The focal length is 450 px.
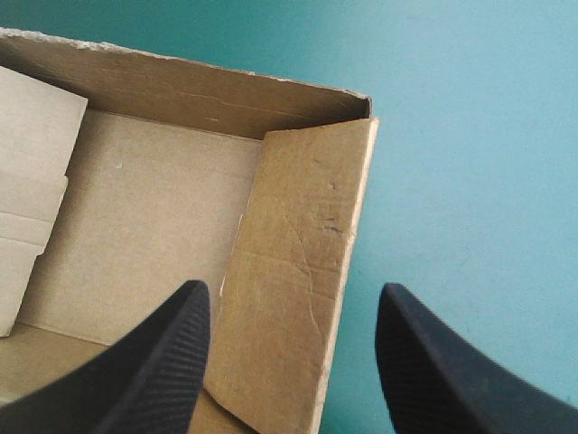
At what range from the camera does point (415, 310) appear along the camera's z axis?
101mm

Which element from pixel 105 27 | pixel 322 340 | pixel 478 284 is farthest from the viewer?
pixel 105 27

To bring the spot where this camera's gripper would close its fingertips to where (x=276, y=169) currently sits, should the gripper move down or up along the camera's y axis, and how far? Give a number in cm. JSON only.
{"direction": "up", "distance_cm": 5.0}

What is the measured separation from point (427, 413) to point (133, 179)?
0.31m

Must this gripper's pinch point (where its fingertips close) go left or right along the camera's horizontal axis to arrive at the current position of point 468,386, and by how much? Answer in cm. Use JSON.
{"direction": "right", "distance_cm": 2.8}

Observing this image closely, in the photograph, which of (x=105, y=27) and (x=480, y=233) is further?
(x=105, y=27)

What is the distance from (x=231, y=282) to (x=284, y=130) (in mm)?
109

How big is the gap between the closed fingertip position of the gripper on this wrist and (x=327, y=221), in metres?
0.12

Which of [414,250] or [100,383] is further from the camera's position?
[414,250]

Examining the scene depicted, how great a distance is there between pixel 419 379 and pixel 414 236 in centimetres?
24.3

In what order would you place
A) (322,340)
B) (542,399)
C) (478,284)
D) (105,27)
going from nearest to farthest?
(542,399) < (322,340) < (478,284) < (105,27)

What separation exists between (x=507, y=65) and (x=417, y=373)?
0.31 meters

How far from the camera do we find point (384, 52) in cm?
34.6

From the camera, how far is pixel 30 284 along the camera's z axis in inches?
13.75

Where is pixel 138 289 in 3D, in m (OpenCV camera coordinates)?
(-0.113, 0.071, 0.339)

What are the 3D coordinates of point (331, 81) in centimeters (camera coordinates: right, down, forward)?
(3.4, -8.9, 34.8)

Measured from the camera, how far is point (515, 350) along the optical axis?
0.30 meters

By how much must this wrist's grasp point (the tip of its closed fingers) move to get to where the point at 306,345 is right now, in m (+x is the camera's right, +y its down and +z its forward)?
(0.008, 0.042, 0.100)

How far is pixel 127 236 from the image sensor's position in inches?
13.65

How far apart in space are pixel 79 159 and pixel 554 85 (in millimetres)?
366

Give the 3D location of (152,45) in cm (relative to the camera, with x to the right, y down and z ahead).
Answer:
(-11.2, -12.4, 37.0)

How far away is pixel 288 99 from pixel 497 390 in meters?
0.20

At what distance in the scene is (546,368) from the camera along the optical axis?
0.982ft

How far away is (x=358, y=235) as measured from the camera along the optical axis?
32.7cm

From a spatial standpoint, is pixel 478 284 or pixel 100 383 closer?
pixel 100 383

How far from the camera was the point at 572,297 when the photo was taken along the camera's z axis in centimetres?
30.4

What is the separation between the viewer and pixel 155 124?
0.36 meters
